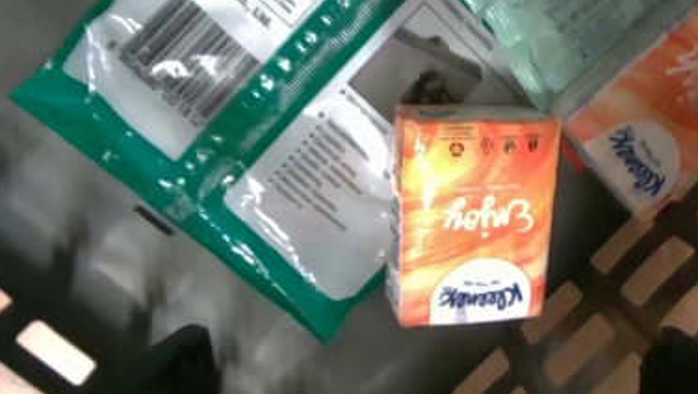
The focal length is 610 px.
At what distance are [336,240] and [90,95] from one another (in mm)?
97

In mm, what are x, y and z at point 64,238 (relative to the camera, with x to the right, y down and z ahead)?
(-103, 15, 235)

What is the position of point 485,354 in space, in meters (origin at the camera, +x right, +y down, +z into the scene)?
(0.053, 0.060, 0.231)

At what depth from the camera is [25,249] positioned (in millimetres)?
234

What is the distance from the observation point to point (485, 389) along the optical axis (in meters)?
0.220

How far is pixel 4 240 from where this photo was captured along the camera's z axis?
0.762 ft

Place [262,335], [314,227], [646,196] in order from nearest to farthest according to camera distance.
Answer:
[646,196] < [314,227] < [262,335]

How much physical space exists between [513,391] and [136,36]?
17.5 centimetres

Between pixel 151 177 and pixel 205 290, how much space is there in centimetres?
4.9

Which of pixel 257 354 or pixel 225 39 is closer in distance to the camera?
pixel 225 39

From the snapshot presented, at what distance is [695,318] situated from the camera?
6.61 inches

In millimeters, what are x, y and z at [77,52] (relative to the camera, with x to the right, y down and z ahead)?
(-89, -48, 208)

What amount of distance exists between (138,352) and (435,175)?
0.134 metres

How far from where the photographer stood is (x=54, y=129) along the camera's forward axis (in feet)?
0.699

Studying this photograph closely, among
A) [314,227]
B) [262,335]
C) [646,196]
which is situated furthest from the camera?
[262,335]

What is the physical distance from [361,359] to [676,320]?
0.121 m

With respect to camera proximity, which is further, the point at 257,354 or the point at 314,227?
the point at 257,354

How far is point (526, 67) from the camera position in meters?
0.198

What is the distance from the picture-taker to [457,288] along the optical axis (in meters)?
0.206

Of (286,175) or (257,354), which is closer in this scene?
(286,175)

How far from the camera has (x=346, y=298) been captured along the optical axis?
232mm

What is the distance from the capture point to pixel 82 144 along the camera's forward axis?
0.215 metres

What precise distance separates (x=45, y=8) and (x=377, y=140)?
4.80 inches
